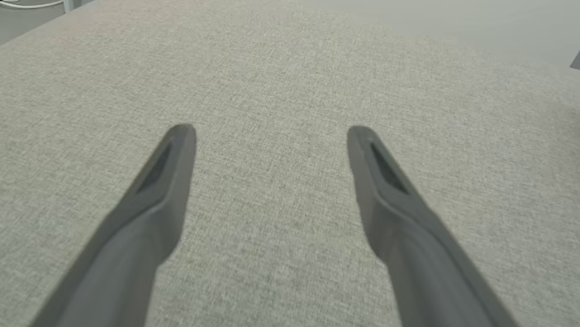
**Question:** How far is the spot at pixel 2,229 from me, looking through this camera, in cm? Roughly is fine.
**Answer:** Around 19 cm.

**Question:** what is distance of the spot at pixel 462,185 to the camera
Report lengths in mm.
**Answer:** The camera is 234 mm from the spot at pixel 462,185.

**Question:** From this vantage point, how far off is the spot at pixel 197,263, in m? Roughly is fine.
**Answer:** Somewhere near 0.19 m.

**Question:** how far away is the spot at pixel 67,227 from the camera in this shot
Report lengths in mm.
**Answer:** Maybe 193 mm.

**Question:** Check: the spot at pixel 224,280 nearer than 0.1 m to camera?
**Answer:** No

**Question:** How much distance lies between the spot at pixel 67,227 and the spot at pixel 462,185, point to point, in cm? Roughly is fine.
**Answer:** It's about 21 cm.

